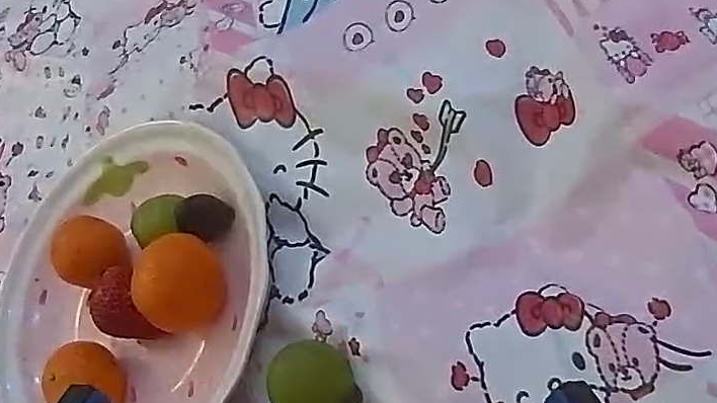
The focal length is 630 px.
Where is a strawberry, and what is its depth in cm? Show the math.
Position in the image: (112, 311)
Edges: (102, 274), (134, 338)
Apparent span = √((134 − 102)² + (338 − 274)²) = 72 px
Actual span ≈ 3.5 cm
Depth = focal length × actual span / apparent span = 630 × 3.5 / 72 = 30.6 cm
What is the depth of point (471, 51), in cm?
24.7
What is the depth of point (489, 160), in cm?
23.3
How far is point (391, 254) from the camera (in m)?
0.245
